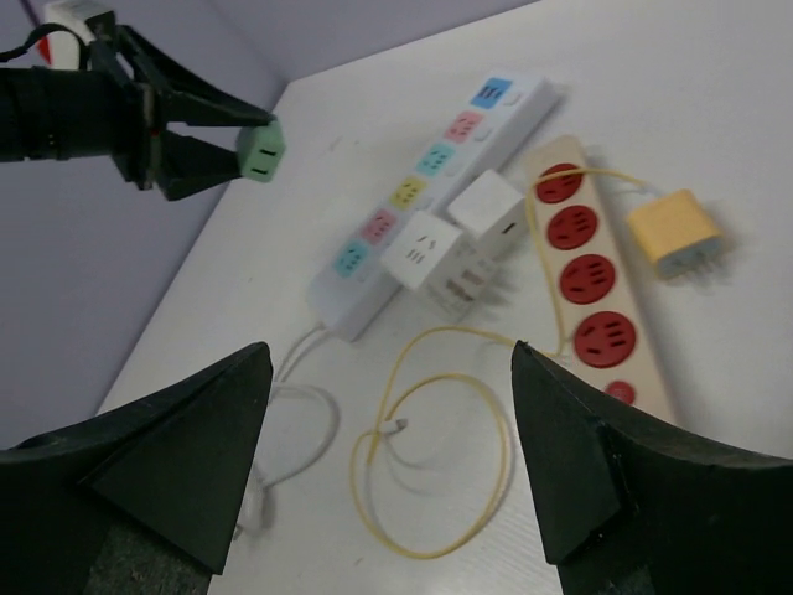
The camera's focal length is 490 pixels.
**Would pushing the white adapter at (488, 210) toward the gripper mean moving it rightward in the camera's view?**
no

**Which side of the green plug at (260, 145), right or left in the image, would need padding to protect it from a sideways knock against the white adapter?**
right

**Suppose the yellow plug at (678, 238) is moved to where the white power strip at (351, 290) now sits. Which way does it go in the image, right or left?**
left

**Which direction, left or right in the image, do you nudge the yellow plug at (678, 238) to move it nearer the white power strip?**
left

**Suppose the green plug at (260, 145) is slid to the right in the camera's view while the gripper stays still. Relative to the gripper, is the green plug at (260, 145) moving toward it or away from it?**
toward it

